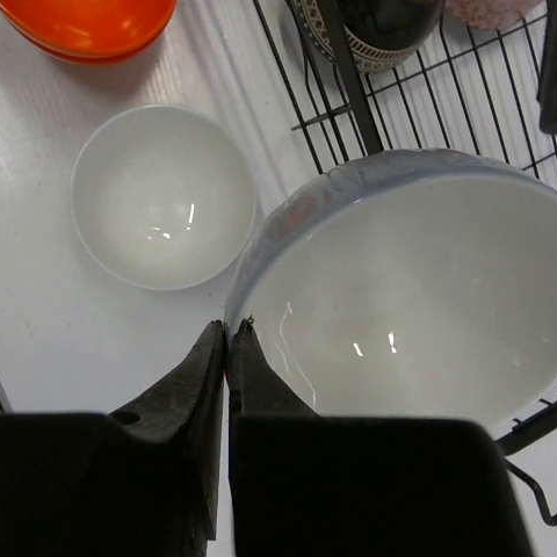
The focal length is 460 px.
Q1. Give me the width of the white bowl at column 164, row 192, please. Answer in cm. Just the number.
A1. 12.1

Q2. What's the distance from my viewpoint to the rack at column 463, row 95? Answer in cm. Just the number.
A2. 40.2

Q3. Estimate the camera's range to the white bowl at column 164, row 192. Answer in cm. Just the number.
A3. 35.1

